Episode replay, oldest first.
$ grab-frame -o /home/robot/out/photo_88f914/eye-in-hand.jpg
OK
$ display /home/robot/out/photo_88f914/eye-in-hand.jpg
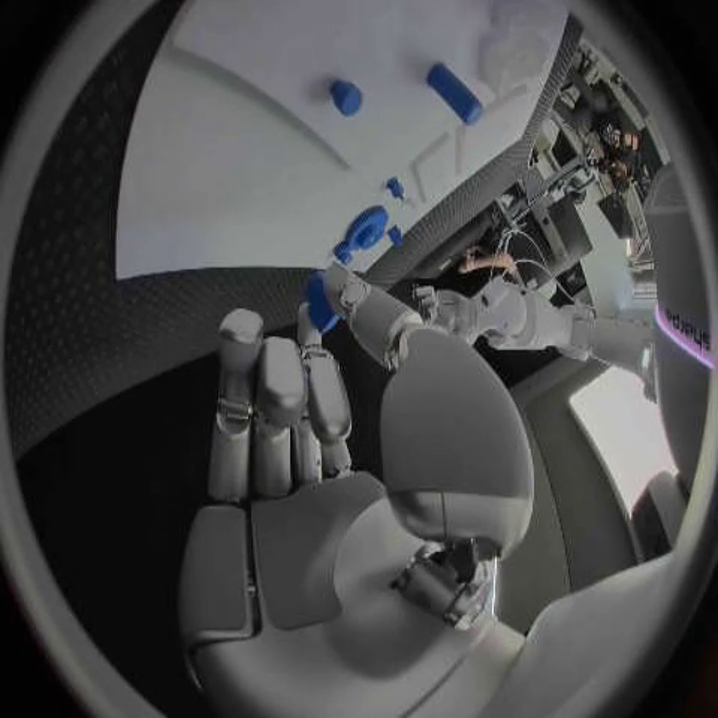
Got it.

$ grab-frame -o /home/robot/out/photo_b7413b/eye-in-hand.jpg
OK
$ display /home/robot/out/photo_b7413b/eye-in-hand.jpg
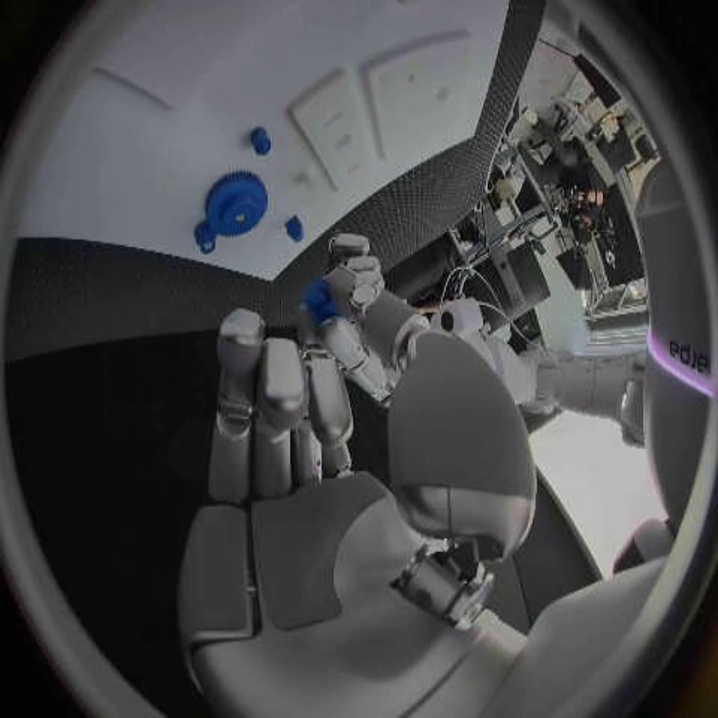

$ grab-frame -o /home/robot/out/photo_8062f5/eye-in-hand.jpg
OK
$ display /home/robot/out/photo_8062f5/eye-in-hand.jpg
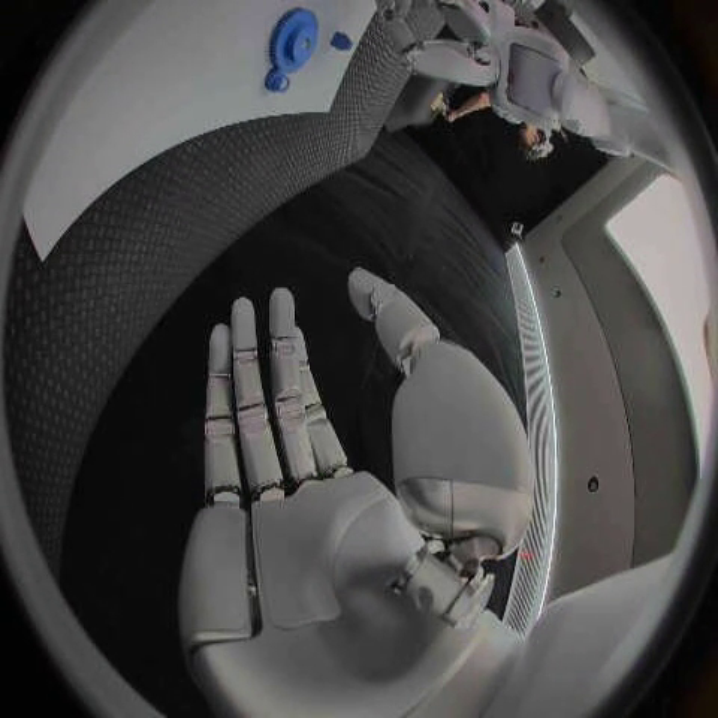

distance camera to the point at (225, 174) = 17 centimeters
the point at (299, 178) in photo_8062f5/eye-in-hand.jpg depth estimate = 33 centimeters
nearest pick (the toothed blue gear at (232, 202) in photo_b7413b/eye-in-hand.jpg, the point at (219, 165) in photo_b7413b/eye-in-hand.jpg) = the point at (219, 165) in photo_b7413b/eye-in-hand.jpg
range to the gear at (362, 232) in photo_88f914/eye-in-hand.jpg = 23 centimeters
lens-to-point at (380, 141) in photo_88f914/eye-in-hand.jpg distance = 13 centimeters
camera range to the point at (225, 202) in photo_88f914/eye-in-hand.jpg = 10 centimeters
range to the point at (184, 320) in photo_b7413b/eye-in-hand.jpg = 26 centimeters
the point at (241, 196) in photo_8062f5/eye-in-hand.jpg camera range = 22 centimeters
